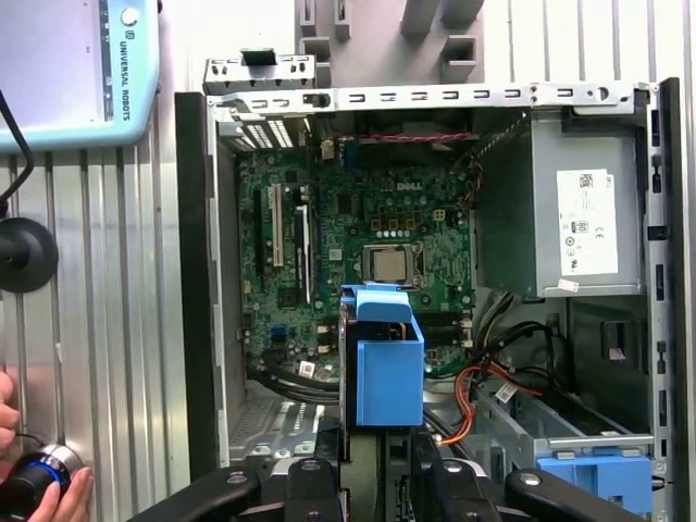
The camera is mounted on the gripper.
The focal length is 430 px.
Prompt: What is the distance between the camera and the disk near [388, 369]?
A: 6.1 cm B: 26.0 cm C: 12.6 cm D: 53.5 cm
Response: C

Prompt: Which sits in front relative to the camera, the bare blue clip near [593, 479] or the point at [367, 220]?
A: the bare blue clip near [593, 479] B: the point at [367, 220]
Response: A

Prompt: What's the camera's distance to the point at [469, 325]?
A: 94.0 cm B: 44.0 cm
Response: B

Prompt: Measure the disk near [388, 369] to the point at [96, 307], straight line.
A: 68.3 cm B: 45.5 cm
Response: B

Prompt: Tell which is farther away: the point at [13, 127] or the point at [96, 307].
A: the point at [96, 307] B: the point at [13, 127]
Response: A

Prompt: I need the actual distance from the bare blue clip near [593, 479] to the point at [634, 483], not the on-screen one.
A: 2.9 cm B: 0.7 cm C: 1.8 cm D: 1.1 cm
Response: A

Prompt: In the actual world, the point at [351, 226] is how far from the point at [469, 325]?
A: 5.0 cm B: 8.9 cm C: 2.8 cm D: 15.9 cm
Response: D

Prompt: What depth would a depth sensor at the camera report for the point at [634, 483]?
A: 62.6 cm B: 30.8 cm
Response: B

